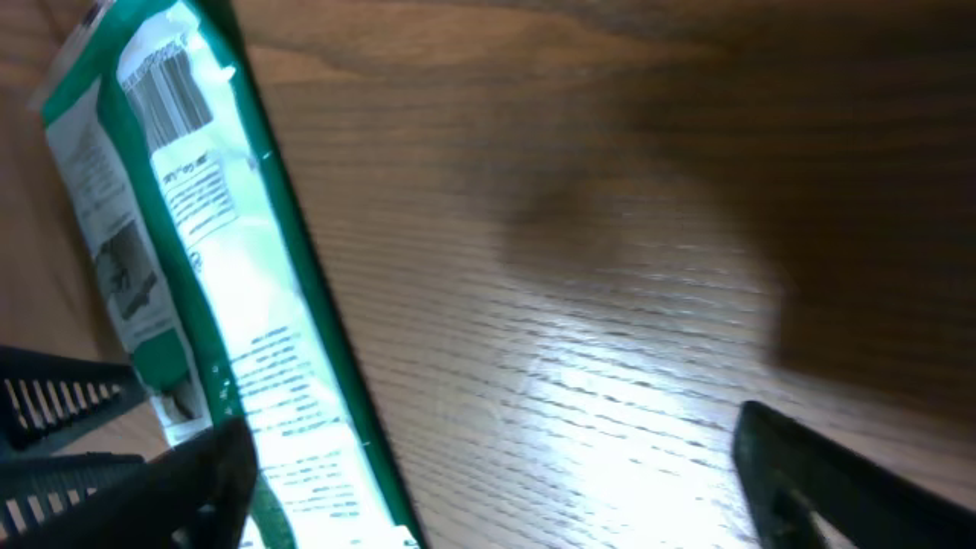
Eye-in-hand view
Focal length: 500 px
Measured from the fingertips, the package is 14.0 cm away.
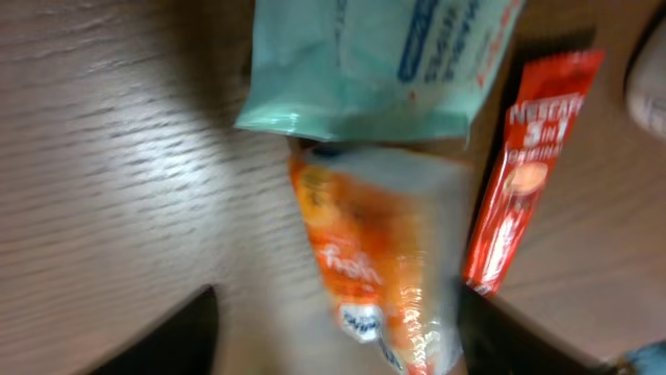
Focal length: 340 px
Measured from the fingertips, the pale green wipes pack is 6.6 cm away.
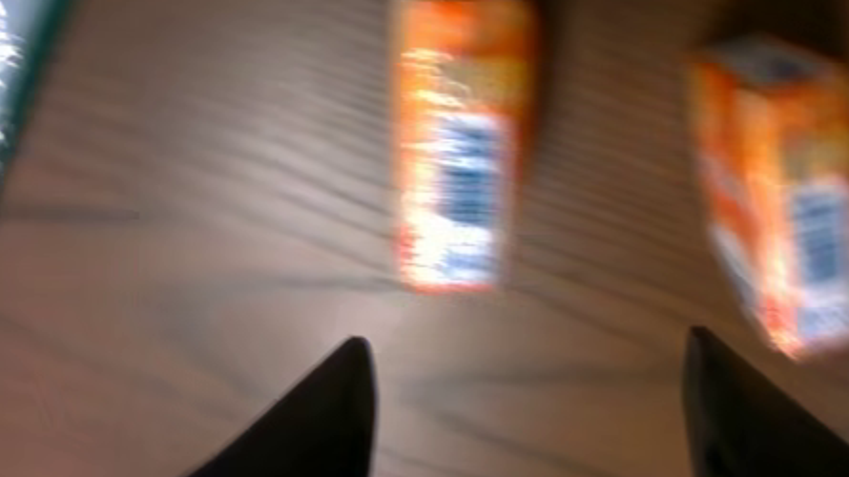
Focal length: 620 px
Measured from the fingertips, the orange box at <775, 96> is 9.2 cm away.
